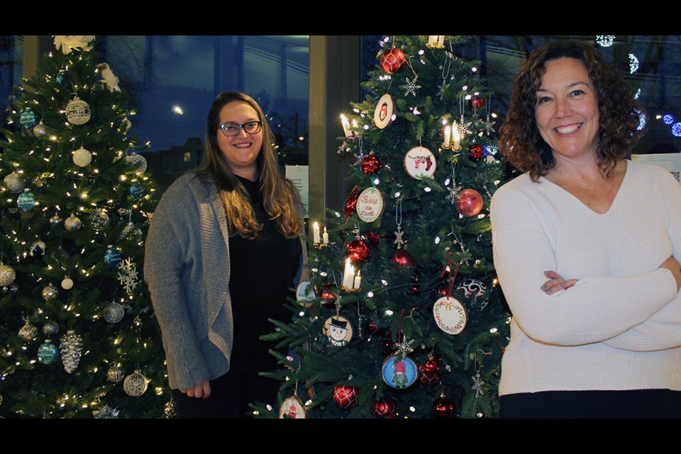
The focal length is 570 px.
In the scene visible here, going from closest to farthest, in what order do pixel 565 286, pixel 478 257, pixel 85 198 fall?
pixel 565 286
pixel 478 257
pixel 85 198

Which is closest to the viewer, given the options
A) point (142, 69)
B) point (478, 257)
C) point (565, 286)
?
point (565, 286)

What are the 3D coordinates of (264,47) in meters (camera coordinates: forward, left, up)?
(3.80, 0.51, 1.20)

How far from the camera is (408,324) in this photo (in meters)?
2.17

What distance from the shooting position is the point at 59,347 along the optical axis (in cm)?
308

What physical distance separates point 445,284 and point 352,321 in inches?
16.8

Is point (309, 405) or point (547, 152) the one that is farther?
point (309, 405)

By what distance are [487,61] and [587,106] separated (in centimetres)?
187

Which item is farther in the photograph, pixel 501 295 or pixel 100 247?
pixel 100 247

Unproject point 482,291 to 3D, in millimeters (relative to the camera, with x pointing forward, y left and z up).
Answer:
(2258, -564, -256)

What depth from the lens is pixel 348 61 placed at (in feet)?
12.0

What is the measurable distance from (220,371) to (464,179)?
129 centimetres

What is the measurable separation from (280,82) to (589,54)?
2.44 m

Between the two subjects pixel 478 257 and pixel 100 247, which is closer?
pixel 478 257

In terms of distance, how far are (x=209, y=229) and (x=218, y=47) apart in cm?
192

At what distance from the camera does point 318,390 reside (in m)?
2.48

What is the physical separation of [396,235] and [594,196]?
873 millimetres

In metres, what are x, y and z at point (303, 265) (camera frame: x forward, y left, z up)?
(2.55, 0.17, -0.17)

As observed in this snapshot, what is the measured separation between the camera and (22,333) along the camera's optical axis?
303 cm

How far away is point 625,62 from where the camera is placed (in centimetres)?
307

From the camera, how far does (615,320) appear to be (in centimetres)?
143

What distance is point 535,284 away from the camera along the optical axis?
150cm

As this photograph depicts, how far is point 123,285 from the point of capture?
3.20 metres
